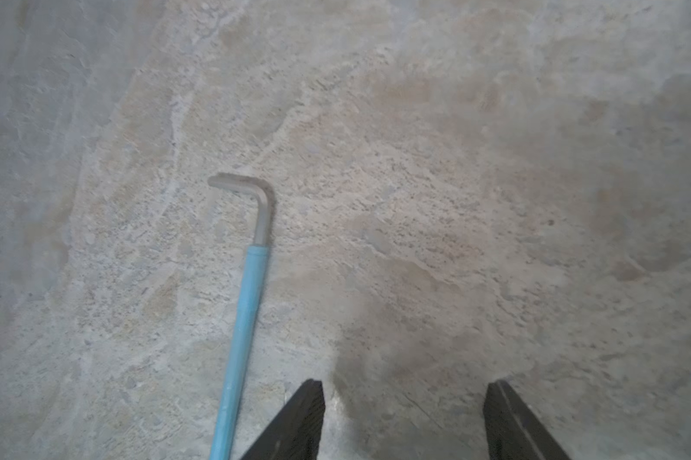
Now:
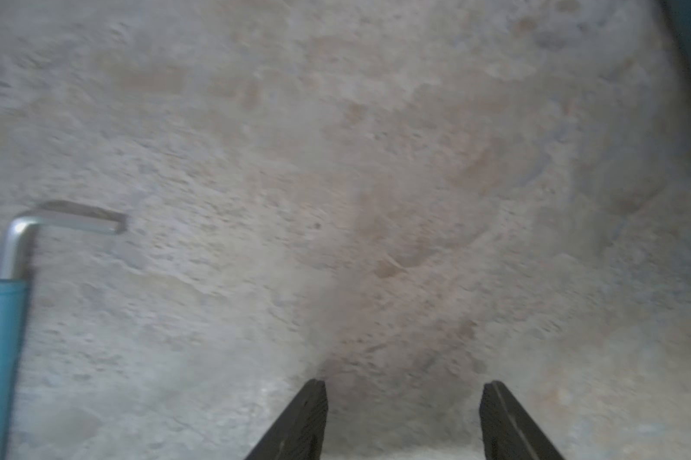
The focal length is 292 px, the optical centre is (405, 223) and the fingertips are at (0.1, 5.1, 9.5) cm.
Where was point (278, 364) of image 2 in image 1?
[504, 358]
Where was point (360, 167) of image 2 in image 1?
[600, 164]
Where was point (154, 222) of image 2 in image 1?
[400, 214]
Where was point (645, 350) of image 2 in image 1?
out of view
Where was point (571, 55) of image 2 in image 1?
out of view
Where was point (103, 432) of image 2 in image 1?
[347, 395]
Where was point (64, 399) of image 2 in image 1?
[319, 360]
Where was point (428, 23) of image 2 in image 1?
[683, 11]
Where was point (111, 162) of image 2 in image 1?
[370, 161]
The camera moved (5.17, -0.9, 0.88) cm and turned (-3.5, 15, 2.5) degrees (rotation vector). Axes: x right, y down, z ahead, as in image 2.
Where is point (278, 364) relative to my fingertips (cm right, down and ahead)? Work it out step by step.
Match in image 1: (504, 358)
Lens distortion: small
Corrected for the turn = (504, 358) rotated by (3.5, -15, -2.5) degrees = (428, 328)
Shift in x = 428 - 278 = 150 px
Pixels from centre = 428 - 405 = 23 px
Depth = (focal length · move right - pixels from centre · move ahead) / shift = (292 · 5.17 - 23 · 0.88) / 150 = (1509.64 - 20.24) / 150 = 1489.4 / 150 = 9.9 cm
Right of the camera ≈ -4.3 cm
Down from the camera ≈ 4.5 cm
Offset = (right, down, depth) - fingertips = (-4.3, 4.5, 9.9) - (0.1, 5.1, 9.5) = (-4.4, -0.6, 0.4) cm
Between the fingers? maybe
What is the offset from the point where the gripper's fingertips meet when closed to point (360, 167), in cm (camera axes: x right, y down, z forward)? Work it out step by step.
Match in image 1: (600, 164)
Lens distortion: small
Corrected for the turn = (600, 164) rotated by (3.5, -15, -2.5) degrees = (503, 148)
Shift in x = 503 - 360 = 143 px
Pixels from centre = 503 - 405 = 98 px
Depth = (focal length · move right - pixels from centre · move ahead) / shift = (292 · 5.17 - 98 · 0.88) / 143 = (1509.64 - 86.24) / 143 = 1423.4 / 143 = 10.0 cm
Right of the camera = (x - centre x) · depth / focal length = (360 - 405) · 10.0 / 292 = -1.5 cm
Down from the camera = (y - centre y) · depth / focal length = (167 - 223) · 10.0 / 292 = -1.9 cm
Offset = (right, down, depth) - fingertips = (-1.5, -1.9, 10.0) - (0.1, 5.1, 9.5) = (-1.6, -7.0, 0.5) cm
Between the fingers? no
